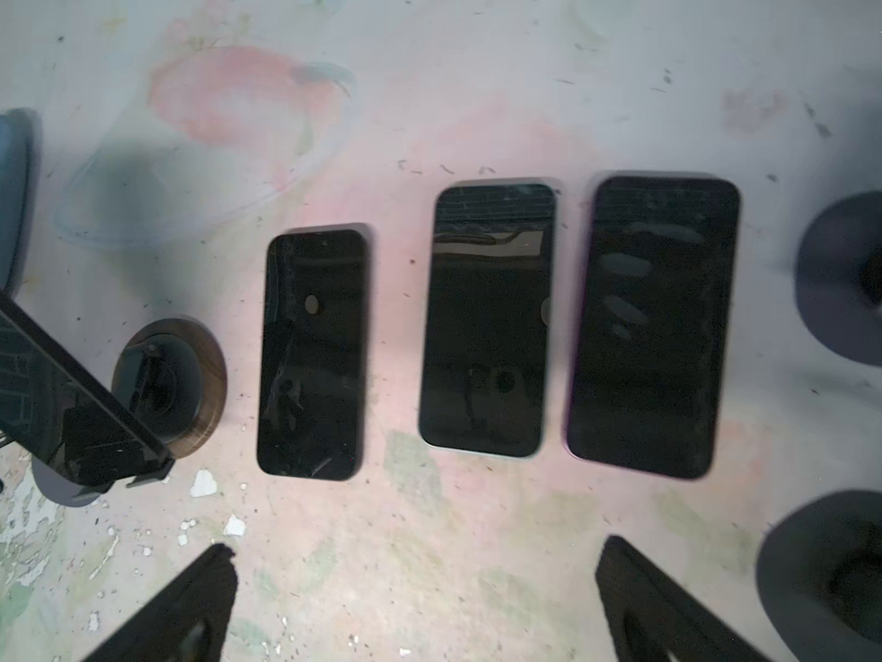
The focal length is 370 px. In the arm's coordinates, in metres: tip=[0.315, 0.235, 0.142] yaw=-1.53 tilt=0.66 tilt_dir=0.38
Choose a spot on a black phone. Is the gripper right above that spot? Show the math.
Black phone: pixel (17, 357)
Spot straight below the gripper: (461, 470)
Offset right in the image ≈ -0.186 m
Offset up in the image ≈ 0.058 m
Image right, in the arm's axes = (cos(yaw), sin(yaw)) = (cos(-1.53), sin(-1.53)) = (0.041, -0.999)
Image up, in the arm's axes = (-sin(yaw), cos(yaw)) = (0.999, 0.041)
Move = offset right × image right + offset up × image up = -0.186 × (0.041, -0.999) + 0.058 × (0.999, 0.041) = (0.050, 0.188) m
Target = tip + move = (0.315, 0.235) + (0.050, 0.188) = (0.365, 0.423) m
Length of the move = √(0.050² + 0.188²) = 0.195 m
Lined up (within 0.02 m)? 0.195 ≥ 0.02, so no
